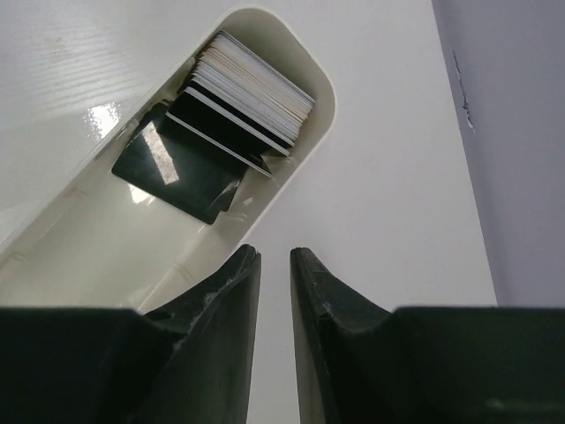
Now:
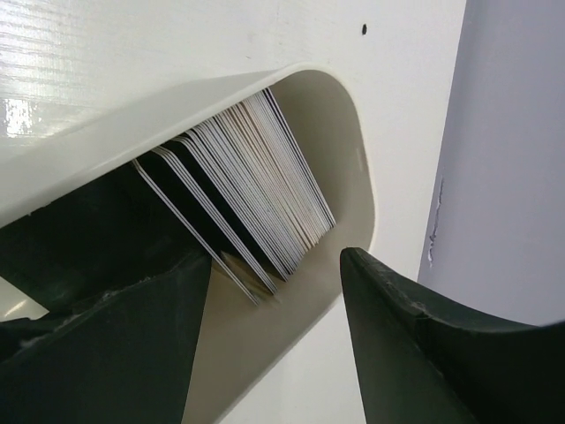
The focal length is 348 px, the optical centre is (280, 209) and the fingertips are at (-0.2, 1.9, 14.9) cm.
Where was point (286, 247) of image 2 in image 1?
[283, 125]
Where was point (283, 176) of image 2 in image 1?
[261, 81]
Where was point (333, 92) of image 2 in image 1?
[259, 17]
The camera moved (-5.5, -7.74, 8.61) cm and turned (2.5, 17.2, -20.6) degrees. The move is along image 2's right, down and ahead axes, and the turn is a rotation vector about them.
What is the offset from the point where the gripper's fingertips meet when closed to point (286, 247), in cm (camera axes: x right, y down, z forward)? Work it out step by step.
Match in image 1: (283, 125)
Lens distortion: small
With the camera's turn undone = (283, 125) rotated by (-2.5, -17.2, 20.6) degrees = (206, 126)
Shift in y = 126 - 247 = -121 px
Pixels from centre = 126 - 209 = -83 px
Depth = (focal length * move down - pixels from centre * move ahead) / shift = (348 * (-7.74) - (-83) * 8.61) / (-121) = (-2693.52 - (-714.63)) / (-121) = -1978.89 / (-121) = 16.4 cm
Right of the camera = (x - centre x) * depth / focal length = (286 - 280) * 16.4 / 348 = 0.3 cm
Down from the camera = (y - centre y) * depth / focal length = (247 - 209) * 16.4 / 348 = 1.8 cm
Offset = (right, down, depth) - fingertips = (0.3, 1.8, 16.4) - (-0.2, 1.9, 14.9) = (0.5, -0.1, 1.5) cm
Between the fingers? maybe
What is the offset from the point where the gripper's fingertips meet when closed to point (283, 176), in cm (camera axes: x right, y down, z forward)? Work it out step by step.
Match in image 1: (261, 81)
Lens distortion: small
With the camera's turn undone = (261, 81) rotated by (-2.5, -17.2, 20.6) degrees = (201, 75)
Shift in y = 75 - 176 = -101 px
Pixels from centre = 75 - 209 = -134 px
Depth = (focal length * move down - pixels from centre * move ahead) / shift = (348 * (-7.74) - (-134) * 8.61) / (-101) = (-2693.52 - (-1153.74)) / (-101) = -1539.78 / (-101) = 15.2 cm
Right of the camera = (x - centre x) * depth / focal length = (283 - 280) * 15.2 / 348 = 0.1 cm
Down from the camera = (y - centre y) * depth / focal length = (176 - 209) * 15.2 / 348 = -1.4 cm
Offset = (right, down, depth) - fingertips = (0.1, -1.4, 15.2) - (-0.2, 1.9, 14.9) = (0.3, -3.3, 0.3) cm
Between the fingers? no
